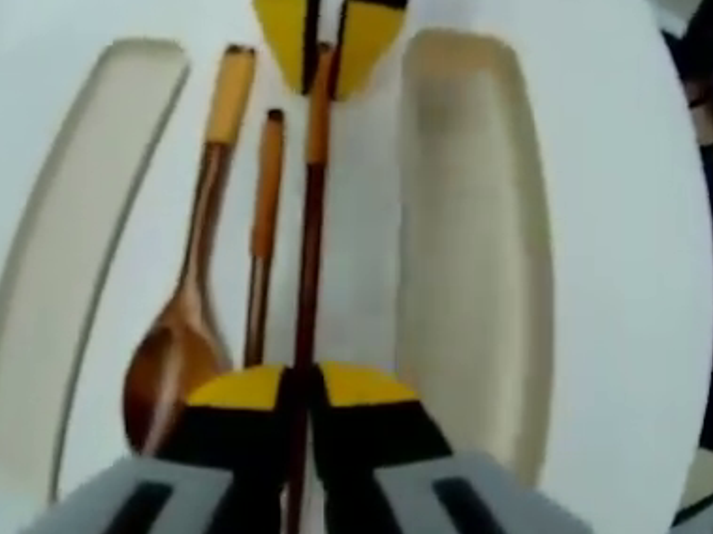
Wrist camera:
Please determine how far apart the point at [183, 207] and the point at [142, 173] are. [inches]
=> 1.1 inches
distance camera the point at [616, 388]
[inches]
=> 5.6 inches
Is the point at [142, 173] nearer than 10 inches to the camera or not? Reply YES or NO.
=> YES
